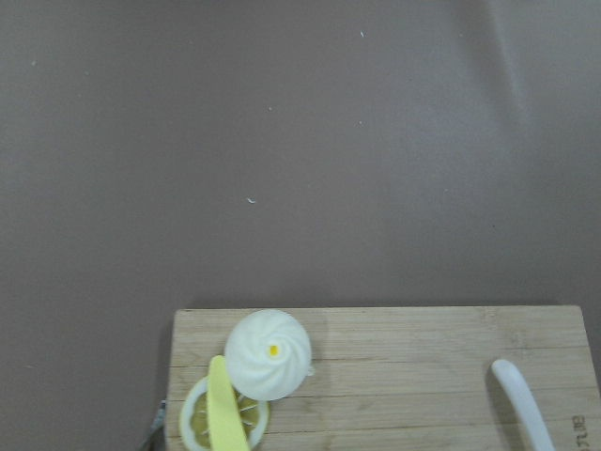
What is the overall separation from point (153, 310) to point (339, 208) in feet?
0.570

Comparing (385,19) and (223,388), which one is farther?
(385,19)

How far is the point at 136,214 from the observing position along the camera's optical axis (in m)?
0.355

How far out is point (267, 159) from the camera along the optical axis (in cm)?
38.8

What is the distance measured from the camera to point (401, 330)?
33.7 centimetres

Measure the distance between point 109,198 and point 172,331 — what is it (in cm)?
12.1

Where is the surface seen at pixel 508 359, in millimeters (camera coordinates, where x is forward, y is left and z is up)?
(342, -162, -103)

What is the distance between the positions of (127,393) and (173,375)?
0.127 ft

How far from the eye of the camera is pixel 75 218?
0.347 m

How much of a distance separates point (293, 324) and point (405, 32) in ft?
1.103

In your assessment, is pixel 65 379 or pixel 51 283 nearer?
pixel 65 379

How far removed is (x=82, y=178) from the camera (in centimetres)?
35.9

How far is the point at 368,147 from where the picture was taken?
1.335 ft

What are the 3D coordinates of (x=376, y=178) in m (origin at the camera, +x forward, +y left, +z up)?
(0.397, -0.068, 0.045)

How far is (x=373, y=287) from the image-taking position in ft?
1.189

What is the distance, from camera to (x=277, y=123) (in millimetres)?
402

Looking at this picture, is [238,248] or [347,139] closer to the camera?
[238,248]

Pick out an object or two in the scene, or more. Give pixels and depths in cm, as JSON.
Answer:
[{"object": "white bun", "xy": [269, 352], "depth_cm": 28.0}]
